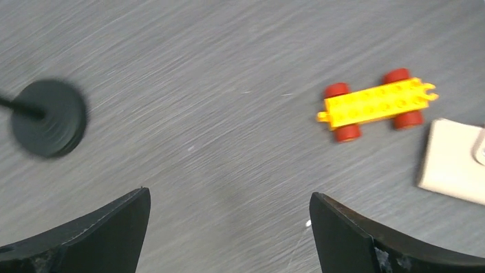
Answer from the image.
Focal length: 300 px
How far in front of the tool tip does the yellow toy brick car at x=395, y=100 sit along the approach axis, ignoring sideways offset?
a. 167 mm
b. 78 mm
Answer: a. 167 mm
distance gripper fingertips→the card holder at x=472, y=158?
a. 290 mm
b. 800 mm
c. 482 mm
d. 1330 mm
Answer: a. 290 mm
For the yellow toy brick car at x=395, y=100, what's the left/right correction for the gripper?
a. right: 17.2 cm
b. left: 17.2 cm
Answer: a. right: 17.2 cm
